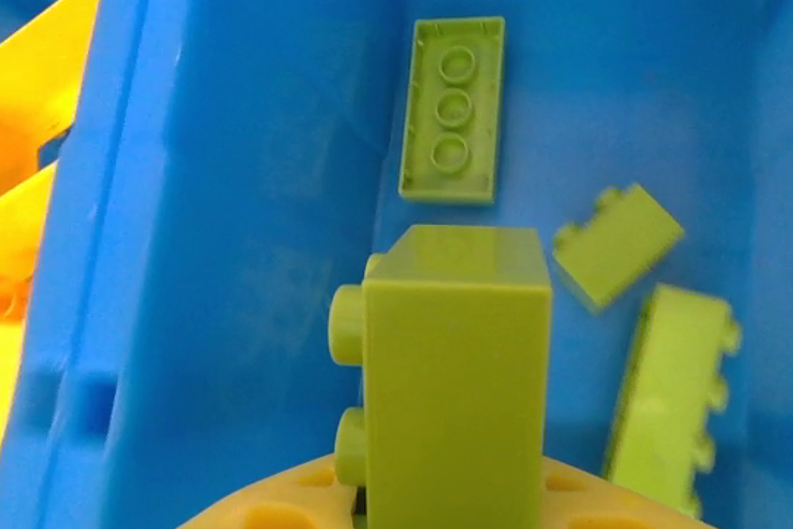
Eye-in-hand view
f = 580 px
If the camera were focused on the lime green lego at pixel (x=455, y=74), would switching to the long lime green brick at pixel (x=442, y=324) mean focusing farther away?
no
In pixel coordinates with the origin at the top-left and y increasing downward, which has the larger y value: the lime green lego at pixel (x=455, y=74) or the long lime green brick at pixel (x=442, y=324)?
the long lime green brick
